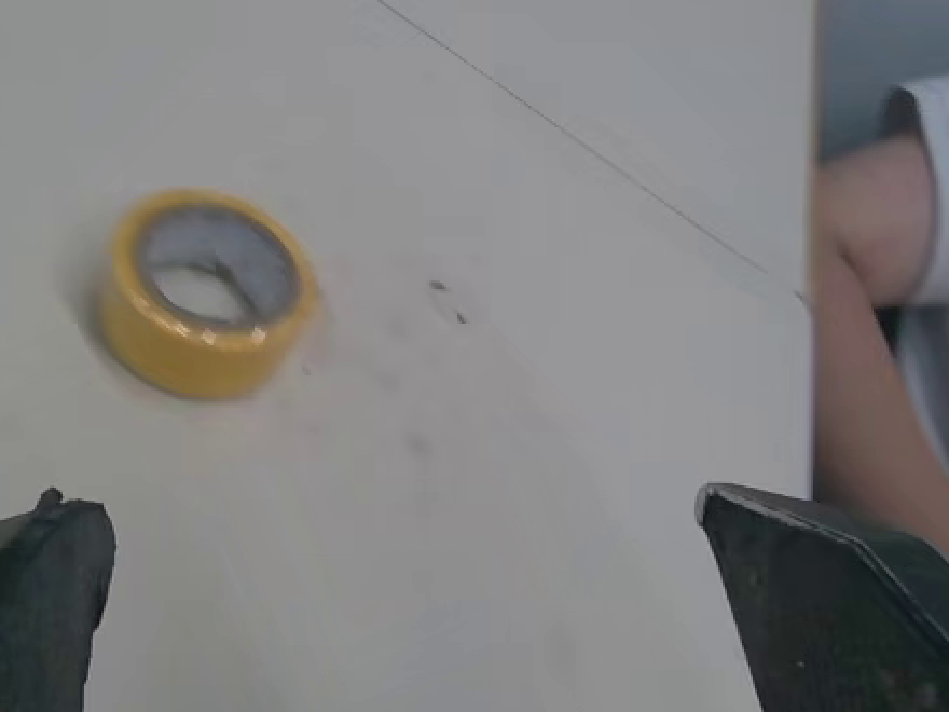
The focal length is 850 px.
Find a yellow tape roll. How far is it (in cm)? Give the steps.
Position in the image: (188, 352)
Endpoints: (113, 250), (294, 340)
Span in the image = √((294 − 113)² + (340 − 250)²) = 202 px
True span ≈ 4.2 cm
Distance = focal length × true span / span in the image = 850 × 4.2 / 202 = 17.7 cm
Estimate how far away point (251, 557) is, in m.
0.165
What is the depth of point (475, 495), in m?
0.200
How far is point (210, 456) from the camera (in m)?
0.173
